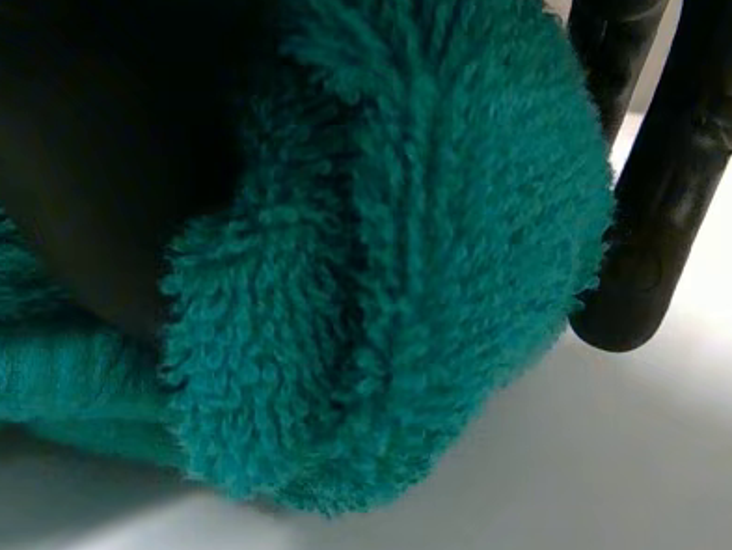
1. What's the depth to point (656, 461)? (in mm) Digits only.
134
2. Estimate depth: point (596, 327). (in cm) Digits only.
12
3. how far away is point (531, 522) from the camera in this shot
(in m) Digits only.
0.12
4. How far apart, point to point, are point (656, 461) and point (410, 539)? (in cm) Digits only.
5
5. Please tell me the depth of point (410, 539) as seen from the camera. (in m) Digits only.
0.11
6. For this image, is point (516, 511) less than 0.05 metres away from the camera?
No
